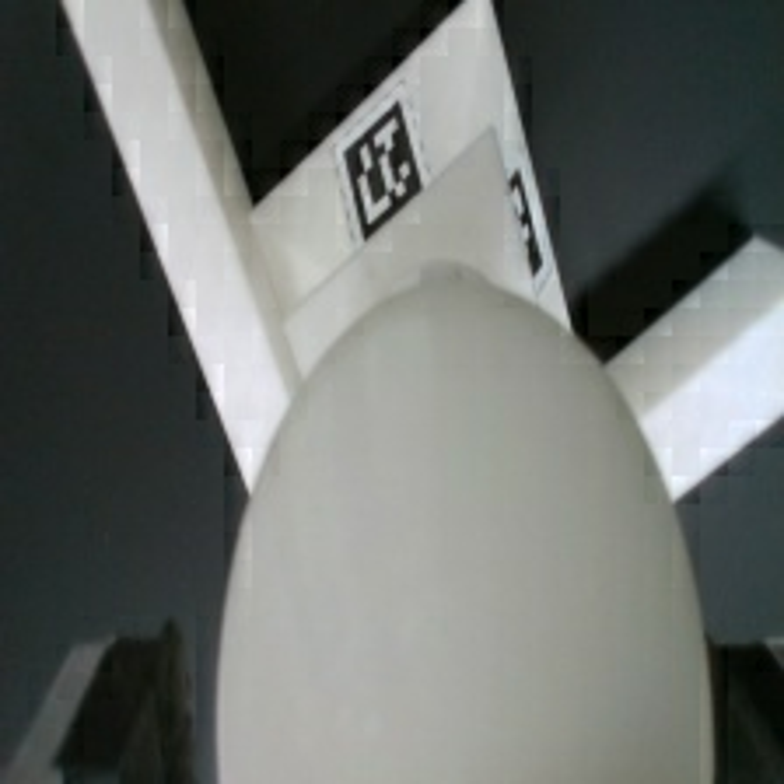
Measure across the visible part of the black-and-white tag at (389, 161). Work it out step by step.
True span: about 2.5 cm
Opposite edges: (342, 171), (421, 156)
Apparent span = sqrt((421 - 342)^2 + (171 - 156)^2) = 80 px
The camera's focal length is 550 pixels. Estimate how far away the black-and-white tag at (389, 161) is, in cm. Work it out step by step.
Depth = focal length * true span / apparent span = 550 * 2.5 / 80 = 17.2 cm
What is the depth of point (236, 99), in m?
0.182
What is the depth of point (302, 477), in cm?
6.8
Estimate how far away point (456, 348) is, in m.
0.069
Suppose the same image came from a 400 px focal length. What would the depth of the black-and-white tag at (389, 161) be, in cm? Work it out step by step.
Depth = focal length * true span / apparent span = 400 * 2.5 / 80 = 12.5 cm
